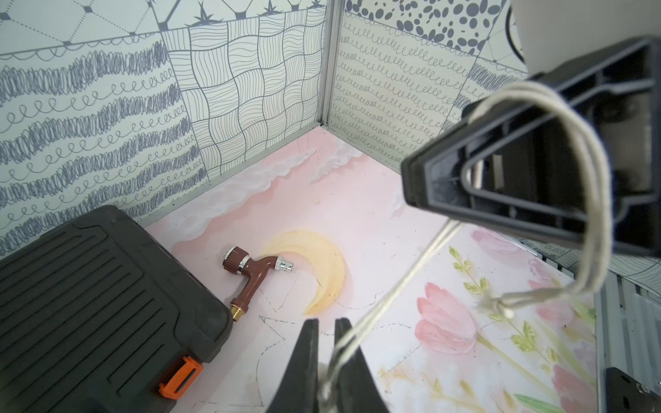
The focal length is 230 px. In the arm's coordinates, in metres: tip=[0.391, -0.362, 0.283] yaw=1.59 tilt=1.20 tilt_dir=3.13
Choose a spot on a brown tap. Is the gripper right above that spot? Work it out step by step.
Brown tap: pixel (250, 275)
Spot straight below the gripper: (313, 394)
Offset right in the picture ≈ -0.105 m
Offset up in the picture ≈ 0.140 m
Picture right, in the arm's axes = (cos(yaw), sin(yaw)) = (cos(1.59), sin(1.59)) = (-0.019, 1.000)
Picture up, in the arm's axes = (-sin(yaw), cos(yaw)) = (-1.000, -0.019)
Move = offset right * picture right + offset up * picture up = -0.105 * (-0.019, 1.000) + 0.140 * (-1.000, -0.019) = (-0.138, -0.108) m
Target = tip + move = (0.391, -0.362) + (-0.138, -0.108) = (0.253, -0.470) m
Length of the move = sqrt((-0.138)^2 + (-0.108)^2) = 0.175 m
Lined up (within 0.02 m)? 0.175 >= 0.02, so no
